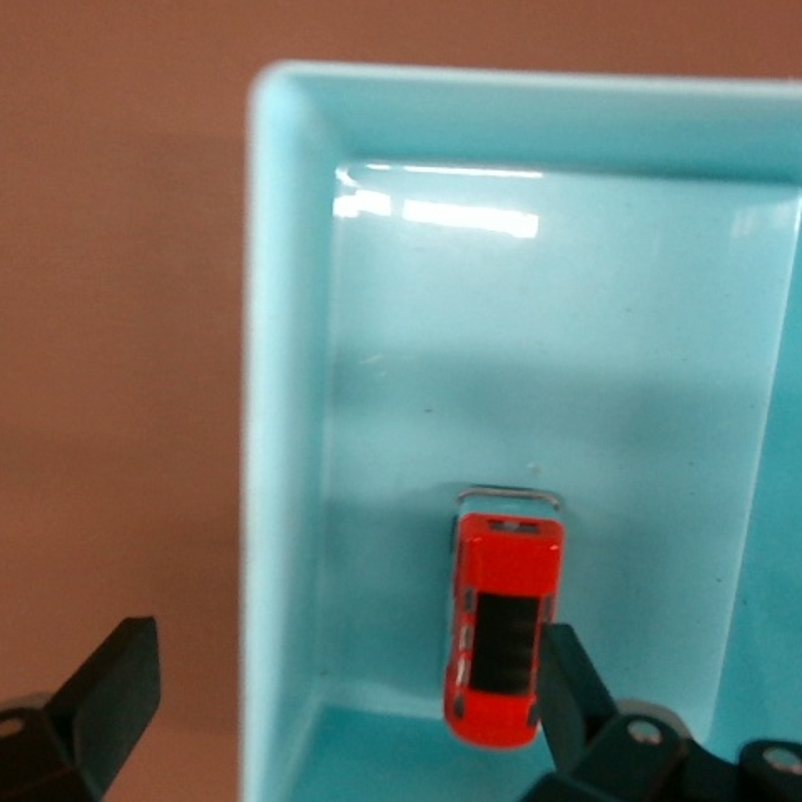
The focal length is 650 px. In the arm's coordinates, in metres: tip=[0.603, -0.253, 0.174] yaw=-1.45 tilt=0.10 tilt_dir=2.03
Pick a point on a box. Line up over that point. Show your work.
Box: pixel (632, 296)
Where the gripper would land: (403, 467)
Error right in the image ≈ 0.112 m
Error up in the image ≈ 0.087 m
Image right, in the arm's axes = (cos(yaw), sin(yaw)) = (cos(-1.45), sin(-1.45)) = (0.121, -0.993)
Image up, in the arm's axes = (-sin(yaw), cos(yaw)) = (0.993, 0.121)
Move = error right × image right + error up × image up = 0.112 × (0.121, -0.993) + 0.087 × (0.993, 0.121) = (0.100, -0.101) m
Goal = tip + move = (0.603, -0.253) + (0.100, -0.101) = (0.703, -0.354) m
Length of the move = √(0.100² + (-0.101)²) = 0.142 m
Lined up before moving (within 0.02 m)? 0.142 ≥ 0.02, so no
